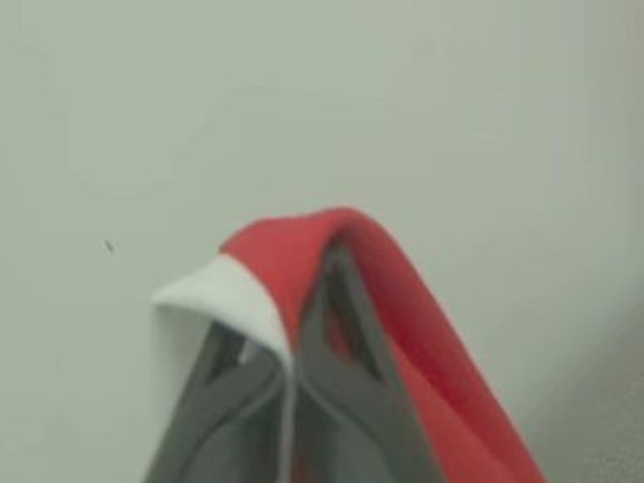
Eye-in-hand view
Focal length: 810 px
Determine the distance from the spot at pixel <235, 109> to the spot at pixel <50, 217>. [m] 0.165 metres
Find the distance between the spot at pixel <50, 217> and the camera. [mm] 526 millimetres
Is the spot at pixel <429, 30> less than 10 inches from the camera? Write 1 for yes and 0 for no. 0
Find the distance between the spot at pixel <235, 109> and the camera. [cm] 60.6 centimetres
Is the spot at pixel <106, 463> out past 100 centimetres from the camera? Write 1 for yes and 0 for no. 0
